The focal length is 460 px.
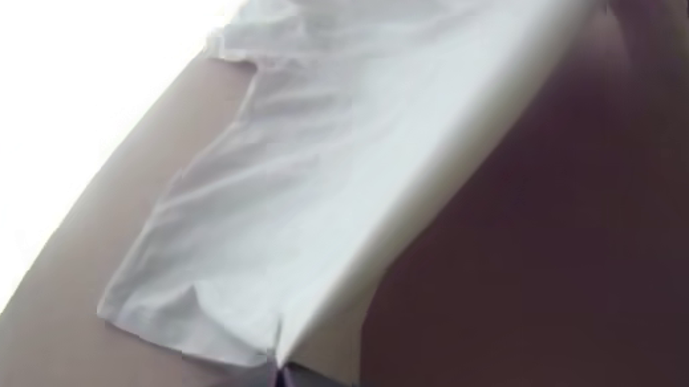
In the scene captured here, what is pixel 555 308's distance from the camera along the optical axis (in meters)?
0.33

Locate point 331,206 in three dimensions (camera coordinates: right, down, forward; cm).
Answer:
(-1.2, 1.1, 41.8)

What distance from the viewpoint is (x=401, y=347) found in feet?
1.15

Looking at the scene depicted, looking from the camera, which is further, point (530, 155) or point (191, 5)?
point (191, 5)

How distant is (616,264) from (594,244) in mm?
27

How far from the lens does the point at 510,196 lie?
397 millimetres

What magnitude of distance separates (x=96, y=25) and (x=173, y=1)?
15.6 centimetres

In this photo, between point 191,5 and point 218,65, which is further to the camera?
point 191,5

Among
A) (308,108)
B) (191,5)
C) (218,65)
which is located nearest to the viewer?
(308,108)

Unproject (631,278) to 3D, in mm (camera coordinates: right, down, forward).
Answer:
(244, 61, 327)

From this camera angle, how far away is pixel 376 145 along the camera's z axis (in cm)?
44.3

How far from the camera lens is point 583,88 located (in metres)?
0.44

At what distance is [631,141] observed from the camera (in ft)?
1.29

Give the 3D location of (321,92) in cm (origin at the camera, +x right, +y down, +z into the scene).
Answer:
(-2.4, -11.7, 51.9)

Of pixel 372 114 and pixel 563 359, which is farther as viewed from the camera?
pixel 372 114

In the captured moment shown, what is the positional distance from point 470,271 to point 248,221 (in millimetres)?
222

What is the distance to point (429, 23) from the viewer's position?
1.746ft

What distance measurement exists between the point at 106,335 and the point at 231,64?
0.40 metres

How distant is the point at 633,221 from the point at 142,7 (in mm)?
784

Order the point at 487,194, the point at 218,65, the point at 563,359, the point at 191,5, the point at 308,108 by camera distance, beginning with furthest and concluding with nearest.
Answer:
the point at 191,5, the point at 218,65, the point at 308,108, the point at 487,194, the point at 563,359

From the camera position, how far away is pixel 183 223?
1.576ft

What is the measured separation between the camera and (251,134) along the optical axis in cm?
52.4

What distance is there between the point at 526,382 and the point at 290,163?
30.9cm
